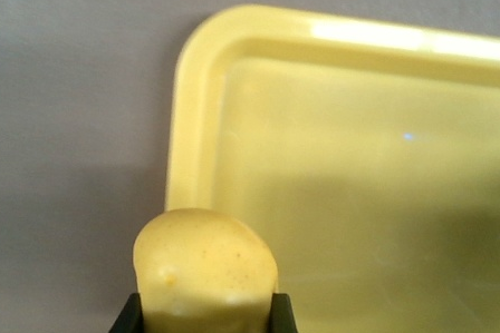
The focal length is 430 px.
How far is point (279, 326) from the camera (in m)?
0.134
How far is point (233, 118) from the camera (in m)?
0.240
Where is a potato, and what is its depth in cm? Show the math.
Location: (205, 274)
Edge pixels: (144, 321), (268, 321)
Size in pixels = 268 - 144 = 124 px
True size ≈ 3.9 cm
Distance = focal length · true size / size in pixels = 430 · 3.9 / 124 = 13.5 cm
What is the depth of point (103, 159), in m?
0.242
